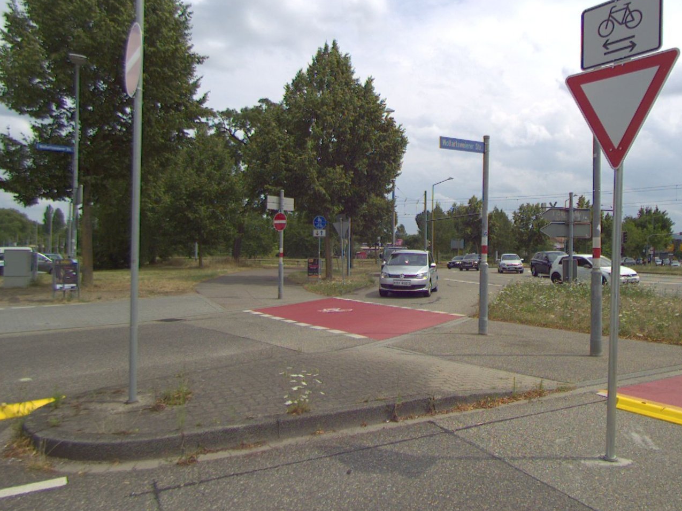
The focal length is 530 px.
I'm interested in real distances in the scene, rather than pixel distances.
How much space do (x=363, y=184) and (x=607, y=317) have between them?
21.4 m

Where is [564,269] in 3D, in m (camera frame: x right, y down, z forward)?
(7.86, 0.46, 17.92)

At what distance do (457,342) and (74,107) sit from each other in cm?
1375

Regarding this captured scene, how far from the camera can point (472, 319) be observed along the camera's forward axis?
11.0m

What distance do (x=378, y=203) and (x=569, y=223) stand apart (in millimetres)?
30573

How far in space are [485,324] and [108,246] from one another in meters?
38.4

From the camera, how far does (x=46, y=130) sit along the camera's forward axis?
17.8 meters

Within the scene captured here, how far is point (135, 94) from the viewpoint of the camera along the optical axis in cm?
473

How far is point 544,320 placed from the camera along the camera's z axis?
10642mm

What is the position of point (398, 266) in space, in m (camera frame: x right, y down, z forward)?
(2.07, 0.39, 18.59)

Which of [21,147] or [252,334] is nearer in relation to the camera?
[252,334]

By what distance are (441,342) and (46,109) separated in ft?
50.9

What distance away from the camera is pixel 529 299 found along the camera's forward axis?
13.7 metres

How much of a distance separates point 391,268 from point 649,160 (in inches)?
598

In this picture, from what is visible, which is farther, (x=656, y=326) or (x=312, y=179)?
(x=312, y=179)

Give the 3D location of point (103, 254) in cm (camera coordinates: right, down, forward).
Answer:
(-1841, -11, 4293)

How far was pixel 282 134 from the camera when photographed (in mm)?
25299

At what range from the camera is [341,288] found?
66.5 feet

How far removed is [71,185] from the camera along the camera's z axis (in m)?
16.4

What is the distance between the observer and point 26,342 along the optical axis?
336 inches

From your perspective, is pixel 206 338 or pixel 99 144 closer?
pixel 206 338

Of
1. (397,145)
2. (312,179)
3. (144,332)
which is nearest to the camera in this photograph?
(144,332)

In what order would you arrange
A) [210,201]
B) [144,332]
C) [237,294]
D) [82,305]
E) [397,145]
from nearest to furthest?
[144,332] → [82,305] → [237,294] → [397,145] → [210,201]
